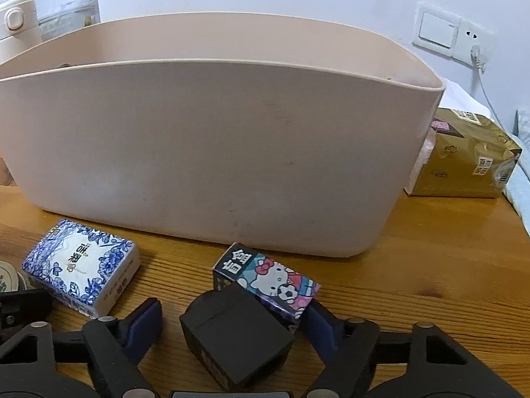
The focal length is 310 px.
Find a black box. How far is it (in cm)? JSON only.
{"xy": [235, 341], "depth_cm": 11.1}
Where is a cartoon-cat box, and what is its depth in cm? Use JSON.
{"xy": [270, 279], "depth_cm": 15.0}
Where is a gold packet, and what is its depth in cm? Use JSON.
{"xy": [465, 157], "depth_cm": 20.1}
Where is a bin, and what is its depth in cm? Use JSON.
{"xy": [193, 149], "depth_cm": 13.5}
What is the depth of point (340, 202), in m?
0.146
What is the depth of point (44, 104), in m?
0.127
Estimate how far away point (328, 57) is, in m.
0.254
